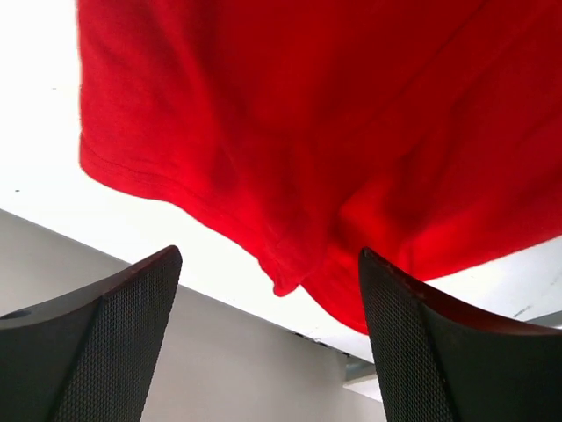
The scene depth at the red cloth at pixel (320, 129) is 5.2 in.
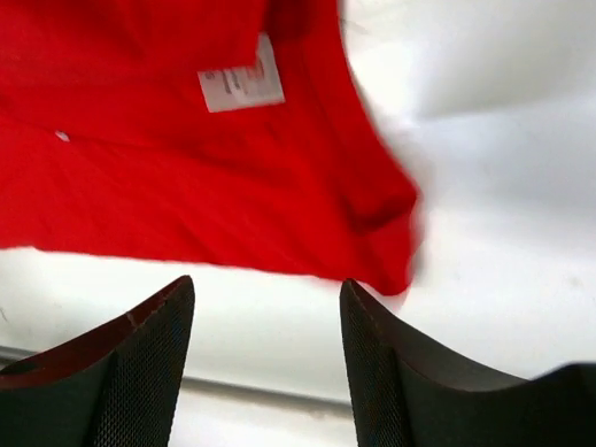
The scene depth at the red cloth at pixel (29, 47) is 6.7 in.
